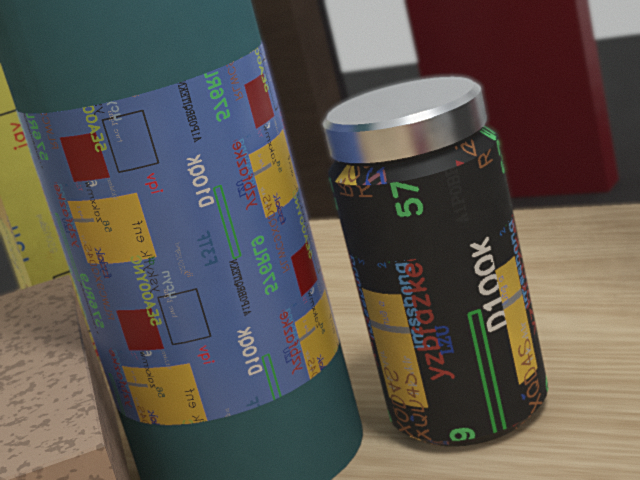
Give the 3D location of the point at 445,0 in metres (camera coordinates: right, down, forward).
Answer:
(0.346, -0.661, 3.240)

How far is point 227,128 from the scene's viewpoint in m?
0.382

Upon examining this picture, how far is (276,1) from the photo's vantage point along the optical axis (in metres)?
2.243

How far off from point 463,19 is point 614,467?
9.654 ft

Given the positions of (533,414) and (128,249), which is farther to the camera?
(533,414)

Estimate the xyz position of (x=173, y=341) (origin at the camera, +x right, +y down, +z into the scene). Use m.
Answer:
(-0.049, 0.034, 0.395)

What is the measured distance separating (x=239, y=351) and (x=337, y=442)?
58mm

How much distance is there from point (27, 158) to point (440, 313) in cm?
24.5

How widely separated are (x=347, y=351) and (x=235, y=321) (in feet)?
0.461

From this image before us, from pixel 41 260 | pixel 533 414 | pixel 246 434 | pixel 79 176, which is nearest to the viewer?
pixel 79 176

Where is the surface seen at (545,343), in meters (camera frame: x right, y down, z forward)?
(0.094, 0.043, 0.487)

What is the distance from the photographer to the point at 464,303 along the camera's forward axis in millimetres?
401

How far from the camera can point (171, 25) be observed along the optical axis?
1.200 ft

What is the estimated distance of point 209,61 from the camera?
1.231ft

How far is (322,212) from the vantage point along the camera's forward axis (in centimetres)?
239.0

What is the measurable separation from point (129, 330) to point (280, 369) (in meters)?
0.054

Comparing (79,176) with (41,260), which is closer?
(79,176)

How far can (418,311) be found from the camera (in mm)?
404

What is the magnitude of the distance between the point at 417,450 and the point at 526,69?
287.5 cm

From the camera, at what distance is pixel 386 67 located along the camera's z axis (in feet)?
18.388

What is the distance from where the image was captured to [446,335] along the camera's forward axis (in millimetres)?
405

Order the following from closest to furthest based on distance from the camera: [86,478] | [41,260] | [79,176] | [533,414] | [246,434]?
1. [86,478]
2. [79,176]
3. [246,434]
4. [533,414]
5. [41,260]
